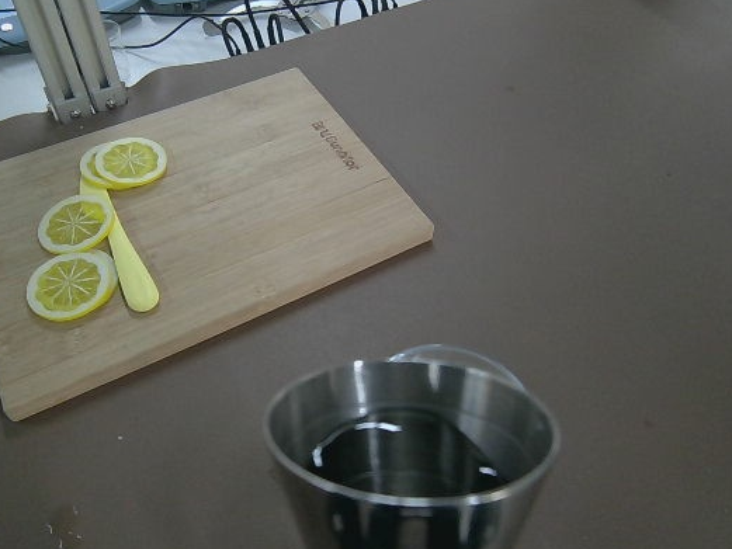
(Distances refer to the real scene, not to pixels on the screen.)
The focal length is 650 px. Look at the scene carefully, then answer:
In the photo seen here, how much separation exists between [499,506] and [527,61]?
0.57 metres

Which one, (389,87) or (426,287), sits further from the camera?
(389,87)

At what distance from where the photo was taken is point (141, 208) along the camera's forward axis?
51.3 cm

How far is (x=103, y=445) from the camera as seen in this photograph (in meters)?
0.41

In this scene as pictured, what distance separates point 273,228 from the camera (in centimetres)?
50.8

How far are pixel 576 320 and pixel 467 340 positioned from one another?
0.08 meters

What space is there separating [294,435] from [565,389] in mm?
267

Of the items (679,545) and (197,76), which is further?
(197,76)

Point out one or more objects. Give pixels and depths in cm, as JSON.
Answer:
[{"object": "steel measuring cup", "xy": [410, 513], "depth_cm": 19.3}]

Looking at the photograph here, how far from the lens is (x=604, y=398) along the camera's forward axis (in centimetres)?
44.7

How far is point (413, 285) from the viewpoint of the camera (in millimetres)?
498

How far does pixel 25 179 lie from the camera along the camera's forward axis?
20.81 inches

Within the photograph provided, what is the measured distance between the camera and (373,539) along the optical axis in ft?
0.65

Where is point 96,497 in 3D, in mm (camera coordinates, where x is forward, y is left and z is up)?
(390, 164, -136)

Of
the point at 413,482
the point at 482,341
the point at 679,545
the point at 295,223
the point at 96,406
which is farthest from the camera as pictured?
the point at 295,223

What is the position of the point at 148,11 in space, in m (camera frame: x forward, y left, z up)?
(0.884, 0.297, 0.359)

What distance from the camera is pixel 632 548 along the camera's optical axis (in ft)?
1.27

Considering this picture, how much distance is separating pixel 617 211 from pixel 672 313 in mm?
105
